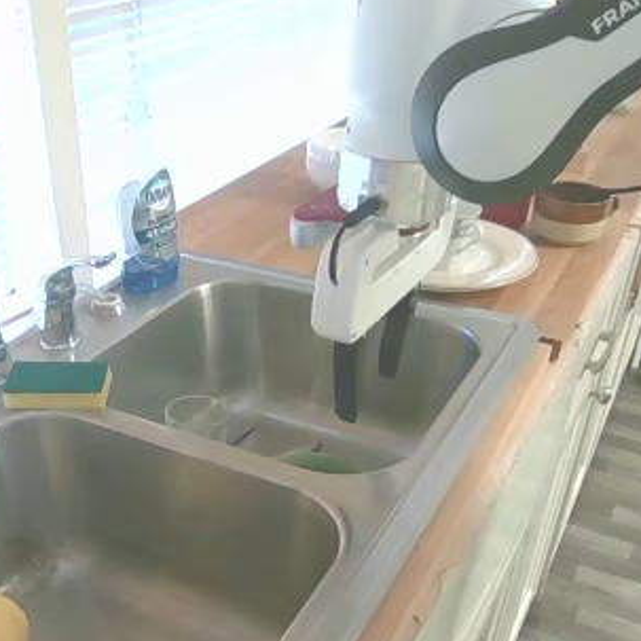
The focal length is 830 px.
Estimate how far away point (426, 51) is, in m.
0.559
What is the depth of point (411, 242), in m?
0.680
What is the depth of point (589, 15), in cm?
44.3
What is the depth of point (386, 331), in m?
0.764
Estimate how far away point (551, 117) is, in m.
0.467
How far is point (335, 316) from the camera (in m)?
0.620
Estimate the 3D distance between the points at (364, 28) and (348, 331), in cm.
20.8
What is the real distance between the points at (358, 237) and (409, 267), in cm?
9.8
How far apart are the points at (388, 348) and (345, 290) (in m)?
0.178
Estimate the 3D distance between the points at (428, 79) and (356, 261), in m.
0.134
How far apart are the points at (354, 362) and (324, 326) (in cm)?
6.5
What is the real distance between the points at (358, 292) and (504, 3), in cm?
20.8
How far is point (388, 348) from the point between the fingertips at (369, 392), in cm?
4.9
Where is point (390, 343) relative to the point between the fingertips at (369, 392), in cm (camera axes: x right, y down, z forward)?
2.2, -4.5, 1.1
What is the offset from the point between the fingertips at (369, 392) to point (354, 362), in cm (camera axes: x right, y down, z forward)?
-2.7, -2.1, -7.5
